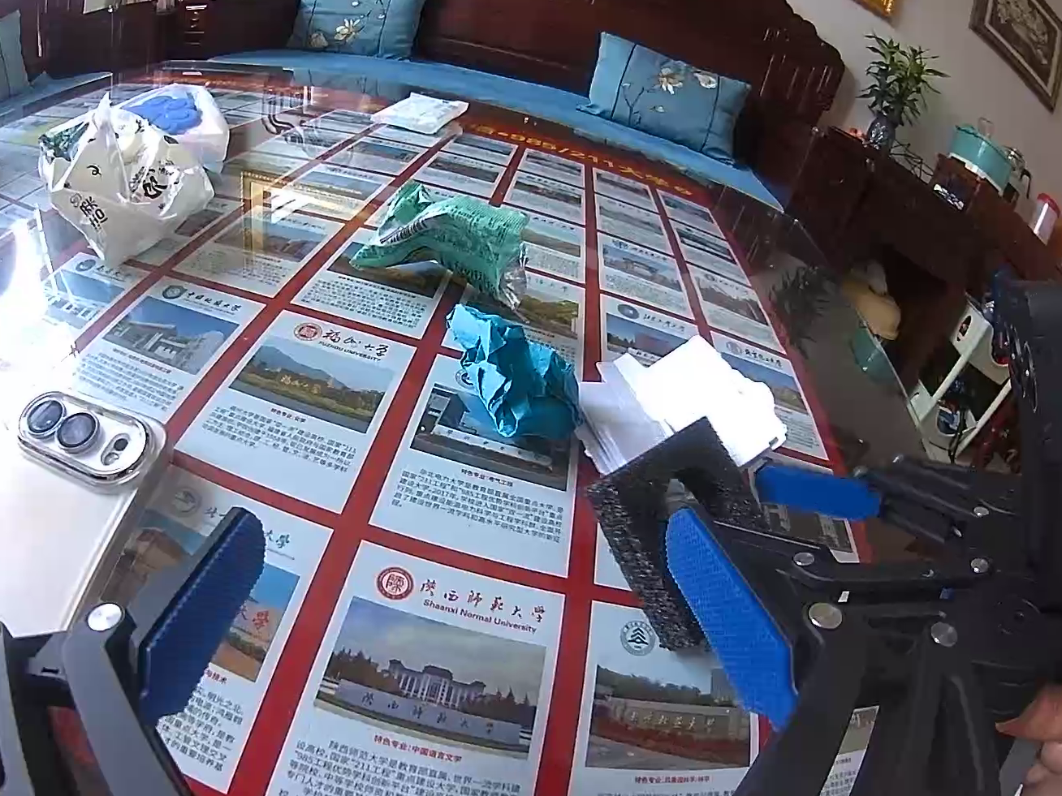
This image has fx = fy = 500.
If this picture were rotated 180 degrees, would the white packet located at 127,190 end up to the right or left of the trash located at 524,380?
right
If a strip of tape covers one side edge of the picture far enough to hide the white packet located at 127,190 but not the trash, which edge is it on: right or left?
left
